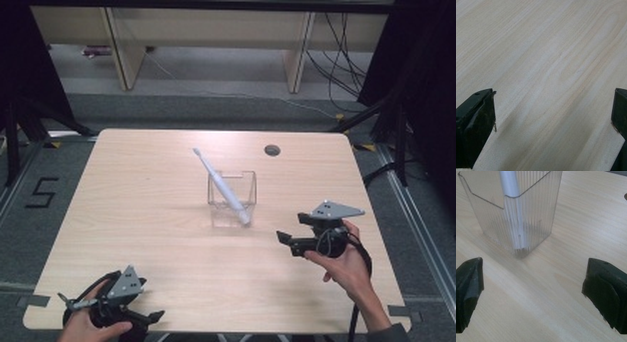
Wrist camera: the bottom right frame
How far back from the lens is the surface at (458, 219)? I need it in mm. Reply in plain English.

Seen from the camera, the surface at (458, 219) lies at a depth of 294 mm.

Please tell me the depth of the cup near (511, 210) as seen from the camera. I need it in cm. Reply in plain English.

Looking through the camera, the cup near (511, 210) is about 16.4 cm away.

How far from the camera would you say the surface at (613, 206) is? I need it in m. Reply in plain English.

In this image, the depth of the surface at (613, 206) is roughly 0.328 m.

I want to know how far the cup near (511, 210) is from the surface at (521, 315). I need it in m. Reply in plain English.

From the cup near (511, 210) to the surface at (521, 315) it is 0.122 m.

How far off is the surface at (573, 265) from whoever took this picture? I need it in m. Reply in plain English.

The surface at (573, 265) appears at a camera distance of 0.234 m.

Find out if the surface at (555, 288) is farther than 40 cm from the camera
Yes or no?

No.

